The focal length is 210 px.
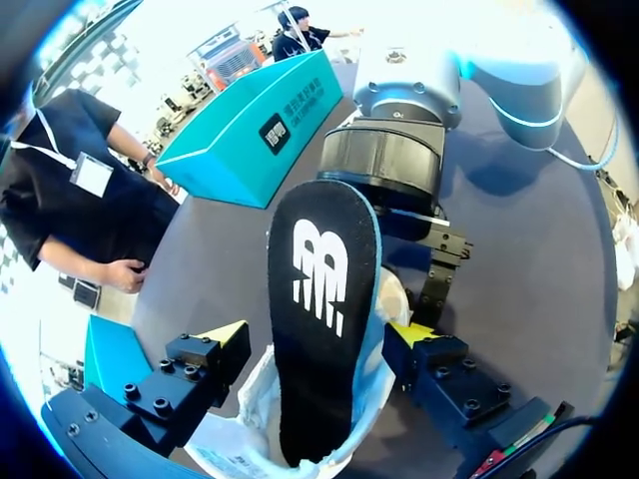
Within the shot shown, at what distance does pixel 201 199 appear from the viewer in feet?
1.458

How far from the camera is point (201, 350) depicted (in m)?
0.063

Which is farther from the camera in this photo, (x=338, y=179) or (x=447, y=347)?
(x=338, y=179)

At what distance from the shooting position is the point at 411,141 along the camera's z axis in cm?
8.1

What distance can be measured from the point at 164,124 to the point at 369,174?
7947mm

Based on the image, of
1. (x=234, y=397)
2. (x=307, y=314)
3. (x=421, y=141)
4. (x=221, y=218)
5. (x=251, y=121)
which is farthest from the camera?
(x=221, y=218)

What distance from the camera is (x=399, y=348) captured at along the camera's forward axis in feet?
0.269

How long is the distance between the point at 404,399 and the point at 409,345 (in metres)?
0.143

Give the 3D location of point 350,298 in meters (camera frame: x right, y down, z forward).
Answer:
(0.015, 0.024, 0.090)

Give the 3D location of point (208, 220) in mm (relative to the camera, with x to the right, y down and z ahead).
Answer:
(-226, -50, 392)

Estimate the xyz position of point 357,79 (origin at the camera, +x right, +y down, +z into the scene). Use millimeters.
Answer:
(33, -135, 131)

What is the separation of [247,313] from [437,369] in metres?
0.252

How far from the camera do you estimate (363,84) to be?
0.124 metres

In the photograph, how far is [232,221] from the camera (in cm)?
35.6

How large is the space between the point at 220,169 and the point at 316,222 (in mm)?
225

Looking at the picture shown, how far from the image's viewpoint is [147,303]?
0.374 meters

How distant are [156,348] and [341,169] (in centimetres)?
47.7

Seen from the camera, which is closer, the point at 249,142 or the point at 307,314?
the point at 307,314

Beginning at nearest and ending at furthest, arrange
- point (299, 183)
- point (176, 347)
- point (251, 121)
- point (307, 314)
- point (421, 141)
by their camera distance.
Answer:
point (176, 347)
point (421, 141)
point (307, 314)
point (251, 121)
point (299, 183)

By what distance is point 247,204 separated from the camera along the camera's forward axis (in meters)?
0.347

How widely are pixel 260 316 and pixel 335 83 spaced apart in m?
0.501

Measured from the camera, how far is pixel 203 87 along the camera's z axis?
16.230 ft
